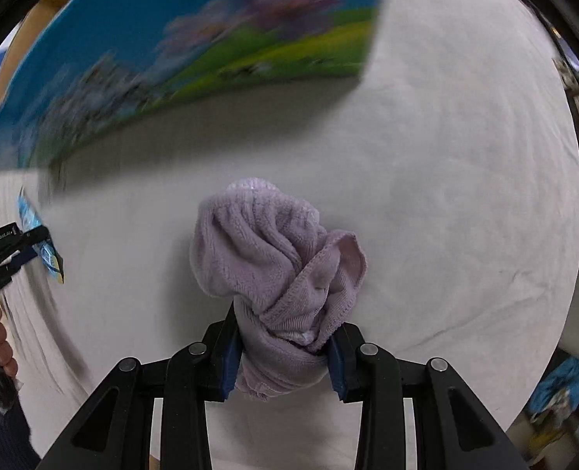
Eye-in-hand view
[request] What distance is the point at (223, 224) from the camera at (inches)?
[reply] about 3.1 inches
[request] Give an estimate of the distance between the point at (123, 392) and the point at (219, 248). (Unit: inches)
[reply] about 2.3 inches
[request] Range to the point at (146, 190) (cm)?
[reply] about 13.7 centimetres
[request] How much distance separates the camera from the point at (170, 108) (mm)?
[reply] about 127 millimetres
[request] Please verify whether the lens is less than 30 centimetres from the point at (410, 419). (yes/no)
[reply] yes
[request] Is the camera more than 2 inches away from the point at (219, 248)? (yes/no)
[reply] yes
